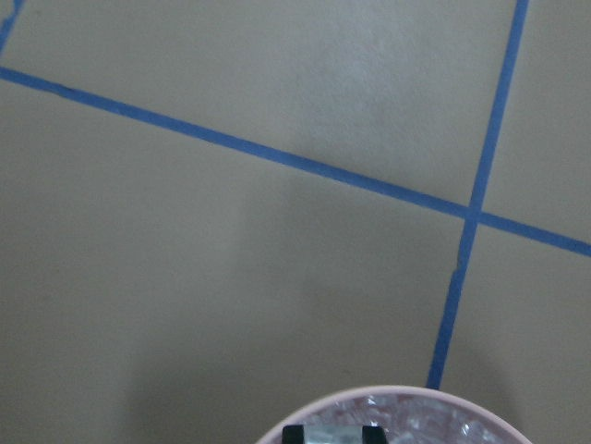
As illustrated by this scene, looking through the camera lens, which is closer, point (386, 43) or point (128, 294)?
point (128, 294)

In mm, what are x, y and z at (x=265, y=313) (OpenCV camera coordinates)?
(-25, 74, 342)

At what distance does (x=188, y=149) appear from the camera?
14.49 inches

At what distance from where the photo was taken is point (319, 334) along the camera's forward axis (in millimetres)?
338

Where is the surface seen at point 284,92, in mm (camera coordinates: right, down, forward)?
(-10, -113, 377)

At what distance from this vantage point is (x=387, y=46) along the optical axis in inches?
15.15

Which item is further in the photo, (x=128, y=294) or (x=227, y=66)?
(x=227, y=66)

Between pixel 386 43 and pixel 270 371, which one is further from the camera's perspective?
pixel 386 43

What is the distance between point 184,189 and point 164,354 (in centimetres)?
13.5

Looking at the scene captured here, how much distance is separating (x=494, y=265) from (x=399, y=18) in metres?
0.236

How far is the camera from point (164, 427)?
12.69 inches

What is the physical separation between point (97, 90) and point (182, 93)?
0.076m

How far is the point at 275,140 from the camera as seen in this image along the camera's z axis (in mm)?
368

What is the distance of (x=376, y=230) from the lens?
0.353 metres

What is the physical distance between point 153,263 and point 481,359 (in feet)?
0.891

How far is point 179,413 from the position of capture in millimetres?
327

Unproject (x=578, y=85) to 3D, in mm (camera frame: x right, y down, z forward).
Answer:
(248, -119, 374)

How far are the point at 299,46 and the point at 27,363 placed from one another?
345 millimetres

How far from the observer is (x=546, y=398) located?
325mm

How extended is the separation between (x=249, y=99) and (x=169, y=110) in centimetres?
7.1

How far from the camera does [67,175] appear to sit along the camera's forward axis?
365 millimetres
